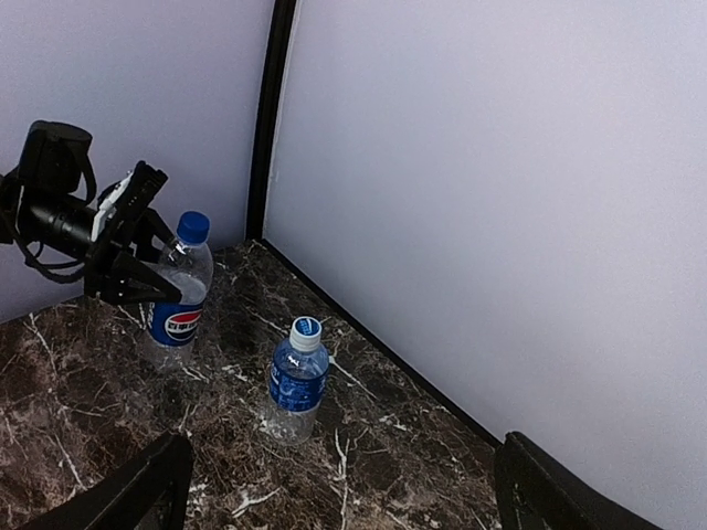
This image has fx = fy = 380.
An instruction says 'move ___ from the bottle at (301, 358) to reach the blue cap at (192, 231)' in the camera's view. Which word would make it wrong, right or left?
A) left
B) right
B) right
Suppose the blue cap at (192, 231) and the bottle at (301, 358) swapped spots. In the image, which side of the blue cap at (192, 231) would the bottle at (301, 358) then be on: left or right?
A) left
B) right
A) left
